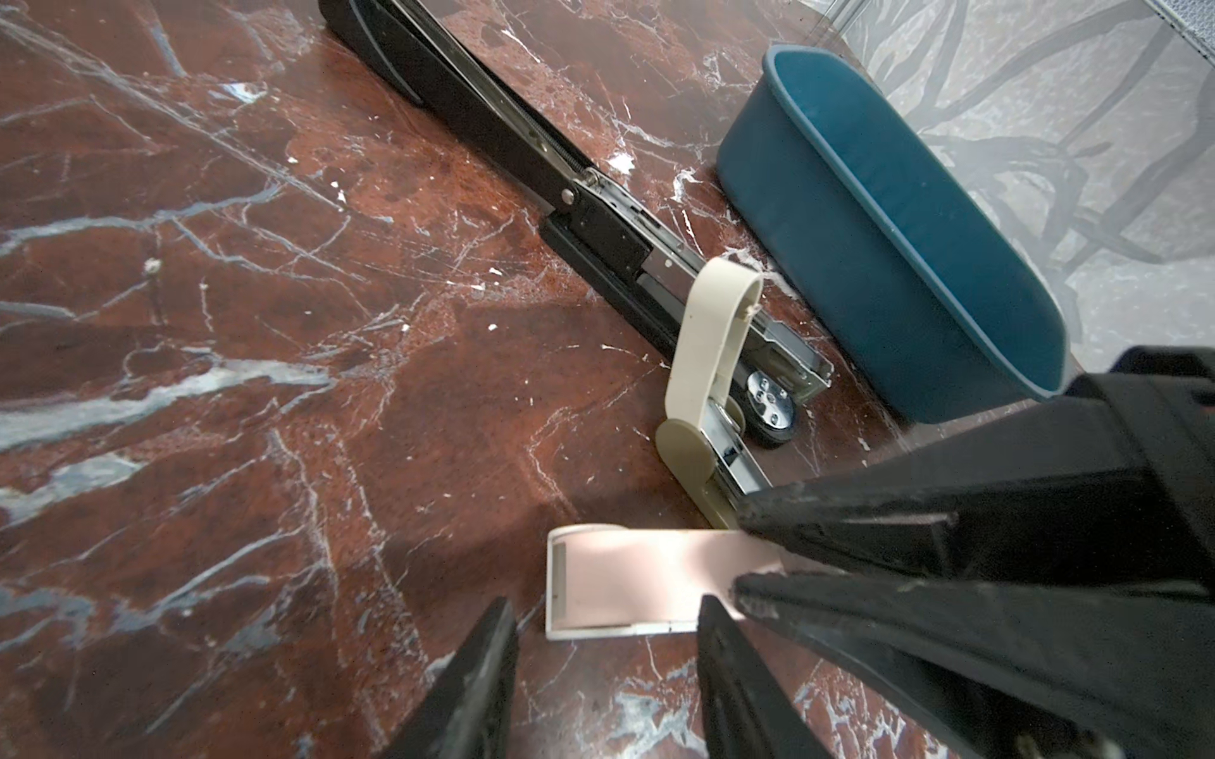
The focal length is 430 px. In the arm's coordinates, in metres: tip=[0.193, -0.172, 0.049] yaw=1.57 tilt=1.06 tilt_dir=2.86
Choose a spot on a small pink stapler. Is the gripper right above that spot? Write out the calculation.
Small pink stapler: at (631, 577)
Going straight down, the gripper lands at: (562, 627)
Error right in the picture ≈ 0.015 m
Error up in the picture ≈ 0.011 m
Picture right, in the arm's axes = (cos(yaw), sin(yaw)) = (cos(1.57), sin(1.57)) = (0.001, 1.000)
Picture up, in the arm's axes = (-sin(yaw), cos(yaw)) = (-1.000, 0.001)
Move = error right × picture right + error up × picture up = 0.015 × (0.001, 1.000) + 0.011 × (-1.000, 0.001) = (-0.011, 0.015) m
Target = tip + move = (0.193, -0.172) + (-0.011, 0.015) = (0.182, -0.157) m
Length of the move = √((-0.011)² + 0.015²) = 0.019 m
Lined up (within 0.02 m)? 0.019 < 0.02, so yes
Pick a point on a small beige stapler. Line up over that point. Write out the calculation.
Small beige stapler: at (710, 329)
Going straight down, the gripper lands at: (562, 627)
Error right in the picture ≈ 0.032 m
Error up in the picture ≈ 0.076 m
Picture right, in the arm's axes = (cos(yaw), sin(yaw)) = (cos(1.57), sin(1.57)) = (0.001, 1.000)
Picture up, in the arm's axes = (-sin(yaw), cos(yaw)) = (-1.000, 0.001)
Move = error right × picture right + error up × picture up = 0.032 × (0.001, 1.000) + 0.076 × (-1.000, 0.001) = (-0.076, 0.032) m
Target = tip + move = (0.193, -0.172) + (-0.076, 0.032) = (0.117, -0.140) m
Length of the move = √((-0.076)² + 0.032²) = 0.082 m
Lined up before the move (within 0.02 m)? 0.082 ≥ 0.02, so no
